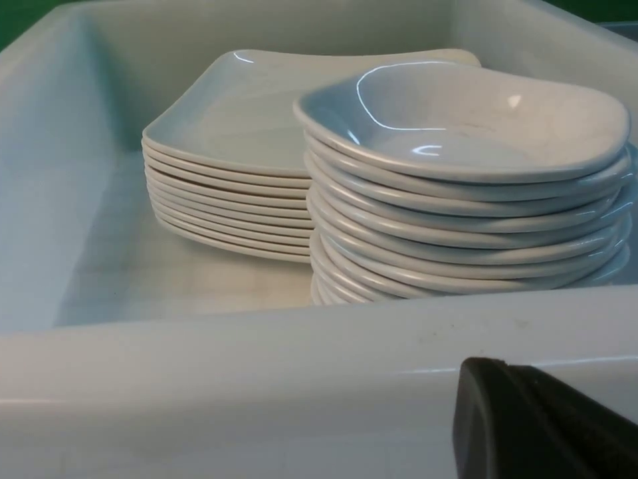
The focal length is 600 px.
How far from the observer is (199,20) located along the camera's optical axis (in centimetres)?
55.0

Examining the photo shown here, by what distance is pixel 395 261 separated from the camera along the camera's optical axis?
0.22 metres

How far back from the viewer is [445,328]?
0.15 m

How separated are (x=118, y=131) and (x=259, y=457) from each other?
48.6 cm

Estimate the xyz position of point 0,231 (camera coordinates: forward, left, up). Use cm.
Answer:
(31.8, 17.3, 0.5)

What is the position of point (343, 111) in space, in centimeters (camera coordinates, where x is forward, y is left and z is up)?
(26.2, -1.0, 5.5)

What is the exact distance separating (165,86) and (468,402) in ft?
1.74

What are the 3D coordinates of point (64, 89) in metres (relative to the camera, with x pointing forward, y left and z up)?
(0.450, 0.194, 0.114)

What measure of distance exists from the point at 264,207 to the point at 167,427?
247 millimetres

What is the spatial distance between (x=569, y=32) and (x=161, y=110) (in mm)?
367

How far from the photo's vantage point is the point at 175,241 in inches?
17.33

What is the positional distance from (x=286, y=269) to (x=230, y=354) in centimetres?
26.9

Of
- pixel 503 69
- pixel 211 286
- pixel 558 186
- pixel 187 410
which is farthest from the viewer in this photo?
pixel 503 69

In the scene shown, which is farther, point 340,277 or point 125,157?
point 125,157

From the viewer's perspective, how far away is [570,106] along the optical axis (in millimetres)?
265

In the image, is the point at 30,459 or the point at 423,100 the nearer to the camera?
the point at 30,459

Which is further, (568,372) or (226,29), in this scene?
(226,29)

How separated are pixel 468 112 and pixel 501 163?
0.05 m

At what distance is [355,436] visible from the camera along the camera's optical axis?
5.58 inches

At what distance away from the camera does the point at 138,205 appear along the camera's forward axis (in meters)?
0.49

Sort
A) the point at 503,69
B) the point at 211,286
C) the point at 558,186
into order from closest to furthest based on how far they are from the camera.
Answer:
the point at 558,186 < the point at 211,286 < the point at 503,69

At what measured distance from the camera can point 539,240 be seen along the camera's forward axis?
0.683ft

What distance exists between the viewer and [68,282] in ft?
1.29
